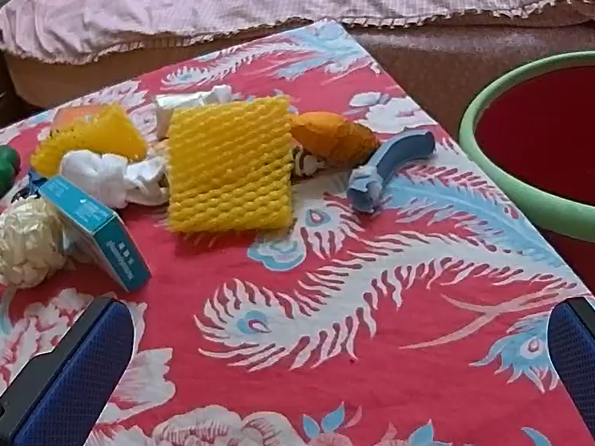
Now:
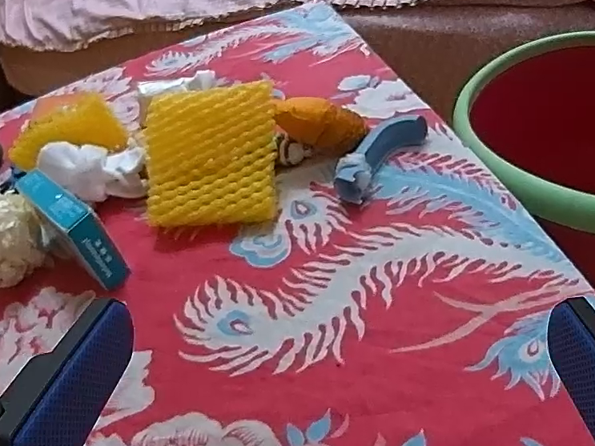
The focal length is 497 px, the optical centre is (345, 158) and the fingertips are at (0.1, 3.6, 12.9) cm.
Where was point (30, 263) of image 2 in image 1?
[51, 265]
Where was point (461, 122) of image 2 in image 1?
[467, 137]
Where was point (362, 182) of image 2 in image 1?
[373, 193]
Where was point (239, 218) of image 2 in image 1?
[256, 226]
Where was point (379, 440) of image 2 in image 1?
[390, 430]
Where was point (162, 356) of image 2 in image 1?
[182, 353]
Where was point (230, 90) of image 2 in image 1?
[248, 105]
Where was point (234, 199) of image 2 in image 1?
[252, 207]
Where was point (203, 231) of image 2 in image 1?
[222, 237]
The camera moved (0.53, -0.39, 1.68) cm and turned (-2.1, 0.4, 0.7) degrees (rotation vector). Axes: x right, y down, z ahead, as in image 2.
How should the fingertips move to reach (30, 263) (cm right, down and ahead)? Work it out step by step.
Match in image 1: (51, 265)
Lens distortion: too large to triangulate
Depth ≈ 26.1 cm
Right of the camera ≈ -19.8 cm
Down from the camera ≈ 6.6 cm
From the fingertips = (right, down, depth) - fingertips = (-19.8, 6.6, 26.1) - (0.1, 3.6, 12.9) = (-19.9, 3.0, 13.2) cm
Would closing now pinch that exact spot? no
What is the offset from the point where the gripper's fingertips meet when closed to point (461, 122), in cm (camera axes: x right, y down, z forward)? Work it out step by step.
Match in image 1: (467, 137)
Lens distortion: small
Without the rotation = (467, 137) rotated by (2.1, -0.4, -0.7) degrees = (463, 117)
Shift in y = 117 - 122 = -5 px, too small to triangulate
Depth ≈ 34.6 cm
Right of the camera ≈ 8.3 cm
Down from the camera ≈ -2.6 cm
From the fingertips = (right, down, depth) - fingertips = (8.3, -2.6, 34.6) - (0.1, 3.6, 12.9) = (8.2, -6.2, 21.7) cm
Would closing now pinch that exact spot? no
